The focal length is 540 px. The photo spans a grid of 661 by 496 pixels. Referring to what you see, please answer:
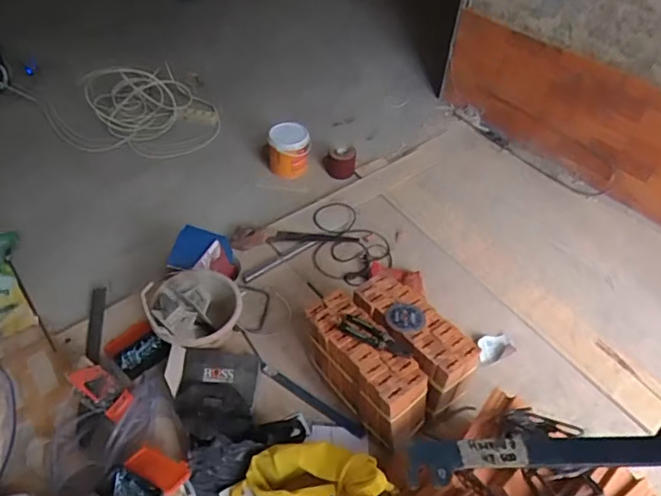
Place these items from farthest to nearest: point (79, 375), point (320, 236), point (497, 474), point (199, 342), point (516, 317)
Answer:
1. point (320, 236)
2. point (516, 317)
3. point (199, 342)
4. point (79, 375)
5. point (497, 474)

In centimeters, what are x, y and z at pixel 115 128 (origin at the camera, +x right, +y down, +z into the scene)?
(-90.8, -50.6, 221.7)

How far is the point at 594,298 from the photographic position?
1.78 m

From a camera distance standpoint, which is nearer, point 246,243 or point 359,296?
point 359,296

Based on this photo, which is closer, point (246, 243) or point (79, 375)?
point (79, 375)

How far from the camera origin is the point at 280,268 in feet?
5.83

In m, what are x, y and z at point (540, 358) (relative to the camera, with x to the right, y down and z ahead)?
(0.599, 0.319, 1.614)

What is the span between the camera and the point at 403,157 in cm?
225.0

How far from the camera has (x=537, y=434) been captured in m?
1.16

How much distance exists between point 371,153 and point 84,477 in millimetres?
1624

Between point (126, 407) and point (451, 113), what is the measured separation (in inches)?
71.22

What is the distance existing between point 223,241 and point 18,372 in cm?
69.5

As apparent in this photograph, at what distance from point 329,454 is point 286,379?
0.32 meters

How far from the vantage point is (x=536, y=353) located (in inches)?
64.03

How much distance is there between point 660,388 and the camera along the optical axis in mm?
1554

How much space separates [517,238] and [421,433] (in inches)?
33.47

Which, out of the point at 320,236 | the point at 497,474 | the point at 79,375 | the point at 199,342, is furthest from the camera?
the point at 320,236

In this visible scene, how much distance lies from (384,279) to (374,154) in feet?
3.17

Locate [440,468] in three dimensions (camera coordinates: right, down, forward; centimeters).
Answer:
(8.3, 16.9, 42.0)

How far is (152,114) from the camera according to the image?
2.25 meters

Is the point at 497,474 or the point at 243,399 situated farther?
the point at 243,399

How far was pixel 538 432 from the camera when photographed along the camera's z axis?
1.17m

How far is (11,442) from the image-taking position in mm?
1248
